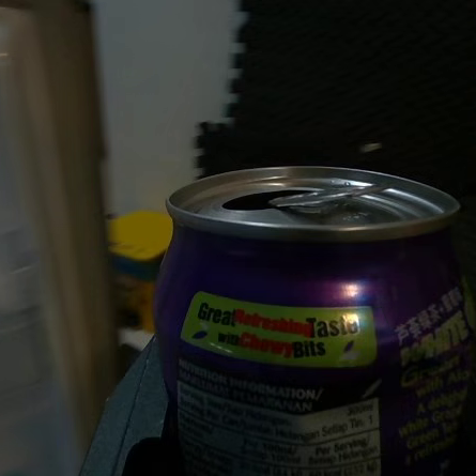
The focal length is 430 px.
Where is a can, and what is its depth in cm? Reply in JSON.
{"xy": [316, 316], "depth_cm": 5.6}
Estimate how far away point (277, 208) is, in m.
0.066
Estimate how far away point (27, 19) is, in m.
0.279
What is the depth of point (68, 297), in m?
0.384
